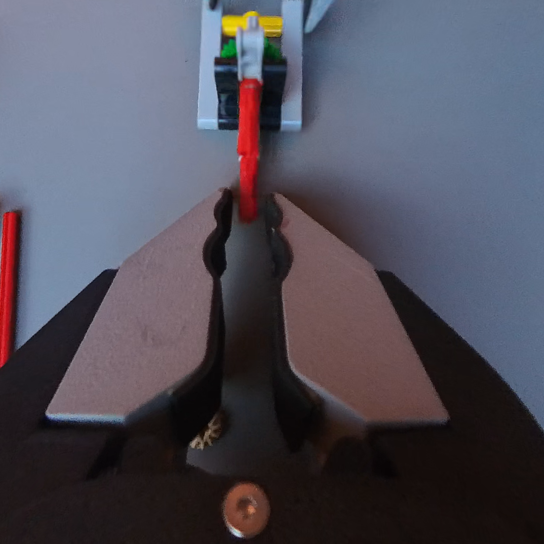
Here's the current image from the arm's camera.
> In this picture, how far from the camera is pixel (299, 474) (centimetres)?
about 14.4 centimetres
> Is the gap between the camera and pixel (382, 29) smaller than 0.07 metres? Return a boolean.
false
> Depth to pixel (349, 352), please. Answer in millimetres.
about 78 millimetres
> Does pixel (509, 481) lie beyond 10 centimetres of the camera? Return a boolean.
false
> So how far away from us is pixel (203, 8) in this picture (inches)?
about 6.2 inches
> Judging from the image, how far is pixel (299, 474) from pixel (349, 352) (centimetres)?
about 8.4 centimetres
